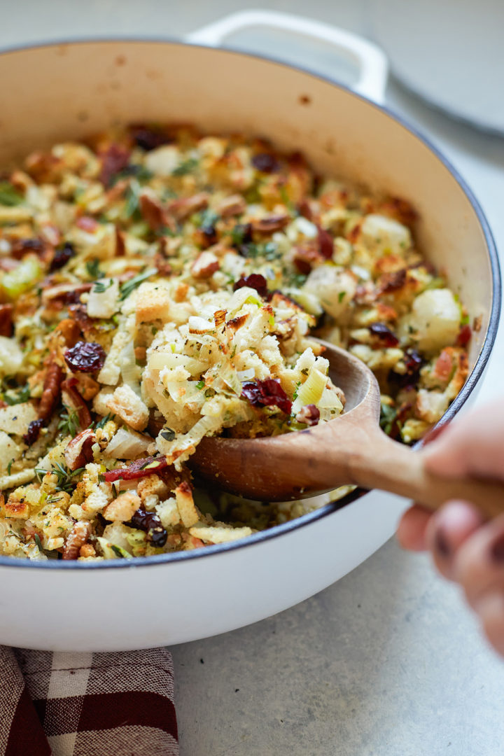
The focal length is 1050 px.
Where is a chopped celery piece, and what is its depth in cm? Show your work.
Pixel: (310, 390)
Edge pixels: (294, 414), (322, 372)
Apparent size = √((322 - 294)² + (414 - 372)²) = 50 px
Real size ≈ 2.0 cm
Distance from the camera = focal length · real size / apparent size = 1050 · 2.0 / 50 = 42.0 cm
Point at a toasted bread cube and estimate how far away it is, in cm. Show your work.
Pixel: (186, 505)
Edge pixels: (180, 483), (190, 526)
Apparent size = √((190 - 180)² + (526 - 483)²) = 44 px
Real size ≈ 1.8 cm
Distance from the camera = focal length · real size / apparent size = 1050 · 1.8 / 44 = 43.0 cm
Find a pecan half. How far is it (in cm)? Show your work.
Pixel: (50, 391)
Edge pixels: (44, 421), (57, 362)
Apparent size = √((57 - 44)² + (421 - 362)²) = 60 px
Real size ≈ 2.7 cm
Distance from the camera = focal length · real size / apparent size = 1050 · 2.7 / 60 = 47.2 cm
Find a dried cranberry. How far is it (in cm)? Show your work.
Pixel: (136, 470)
Edge pixels: (105, 479), (165, 461)
Apparent size = √((165 - 105)² + (479 - 461)²) = 63 px
Real size ≈ 2.6 cm
Distance from the camera = focal length · real size / apparent size = 1050 · 2.6 / 63 = 43.3 cm
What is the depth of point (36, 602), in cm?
38.0
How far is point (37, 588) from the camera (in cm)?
37.1
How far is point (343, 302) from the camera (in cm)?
50.4
